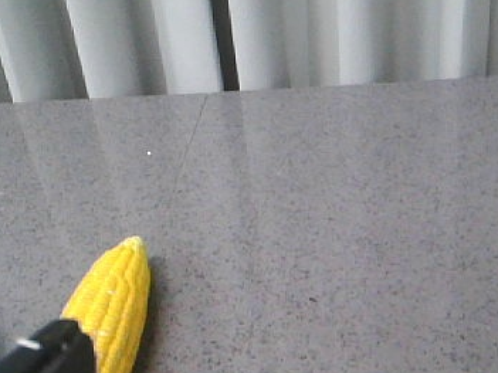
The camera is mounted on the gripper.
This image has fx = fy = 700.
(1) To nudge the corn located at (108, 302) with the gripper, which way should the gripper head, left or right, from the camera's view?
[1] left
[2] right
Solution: [1]
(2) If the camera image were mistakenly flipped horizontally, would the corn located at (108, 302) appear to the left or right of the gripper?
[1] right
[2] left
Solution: [1]
